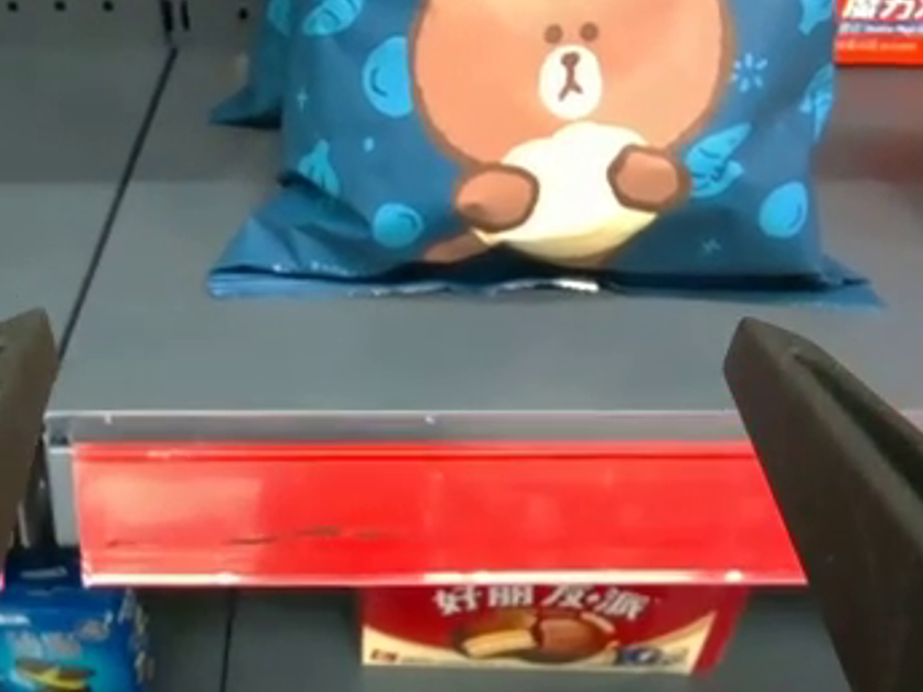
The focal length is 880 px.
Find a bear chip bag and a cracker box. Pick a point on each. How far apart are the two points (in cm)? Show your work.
Bear chip bag: at (562, 73), depth ≈ 23.8 cm
Cracker box: at (562, 626), depth ≈ 60.7 cm
Offset in the image plane ≈ 27.7 cm
Depth offset = 60.7 - 23.8 = 36.9 cm
Total distance = √(offset in the image plane² + depth offset²) = √(27.7² + 36.9²) = 46.1 cm
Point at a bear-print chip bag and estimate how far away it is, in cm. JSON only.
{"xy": [250, 111], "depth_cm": 38.0}
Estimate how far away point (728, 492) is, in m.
0.241
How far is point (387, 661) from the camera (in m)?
0.635
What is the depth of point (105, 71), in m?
0.439
